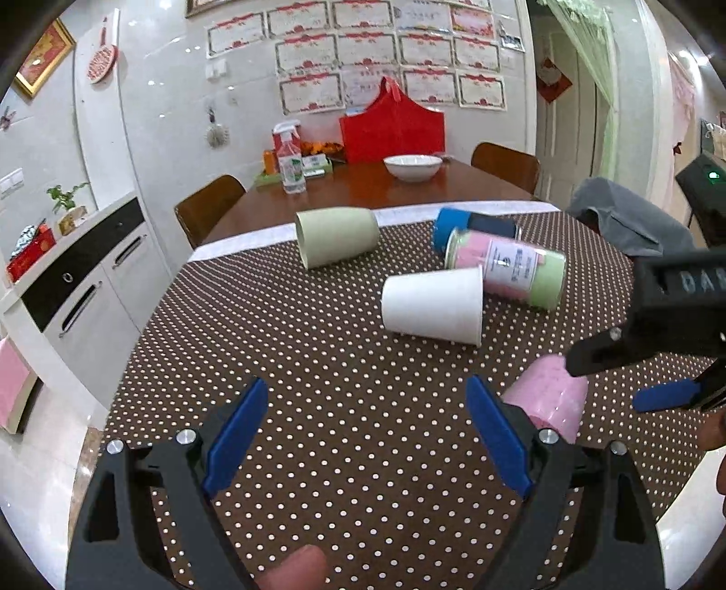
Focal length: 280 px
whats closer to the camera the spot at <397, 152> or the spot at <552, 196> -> the spot at <397, 152>
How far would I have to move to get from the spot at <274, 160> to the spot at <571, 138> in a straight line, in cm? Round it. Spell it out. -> two hundred seventeen centimetres
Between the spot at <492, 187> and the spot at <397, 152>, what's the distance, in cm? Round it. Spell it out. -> forty-nine centimetres
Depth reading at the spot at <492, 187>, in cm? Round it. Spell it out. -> sixty-seven centimetres
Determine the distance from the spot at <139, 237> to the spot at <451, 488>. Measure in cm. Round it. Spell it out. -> one hundred fifty-six centimetres
